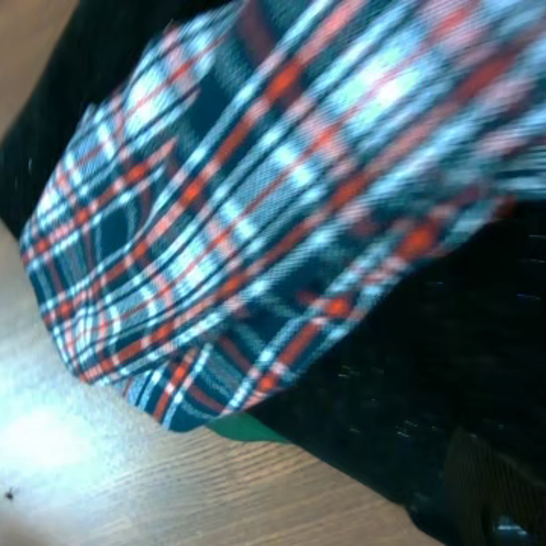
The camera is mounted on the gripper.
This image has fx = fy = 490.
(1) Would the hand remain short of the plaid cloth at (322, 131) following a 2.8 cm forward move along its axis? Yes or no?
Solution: yes
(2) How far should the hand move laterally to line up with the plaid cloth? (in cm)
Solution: 2.8 right
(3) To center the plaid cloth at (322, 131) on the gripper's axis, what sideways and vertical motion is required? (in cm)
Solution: 2.8 right and 5.0 up
